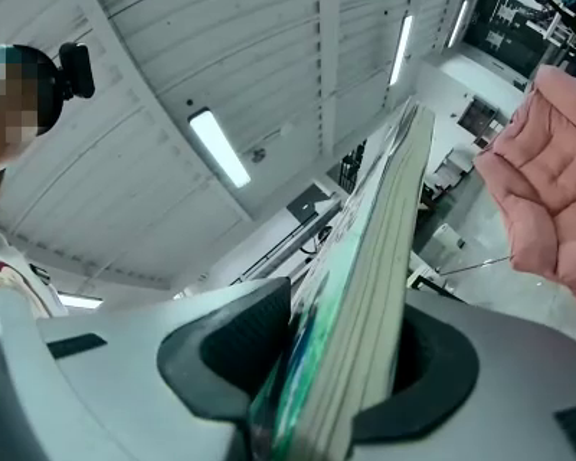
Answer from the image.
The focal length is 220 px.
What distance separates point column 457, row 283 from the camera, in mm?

2011 mm

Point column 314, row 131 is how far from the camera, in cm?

304.3 cm

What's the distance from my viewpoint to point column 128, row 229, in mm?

2262 mm

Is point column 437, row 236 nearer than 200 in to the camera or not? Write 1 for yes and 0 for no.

1

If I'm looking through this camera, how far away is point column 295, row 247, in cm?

358.5 cm

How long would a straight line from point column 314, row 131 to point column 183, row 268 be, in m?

3.041 m

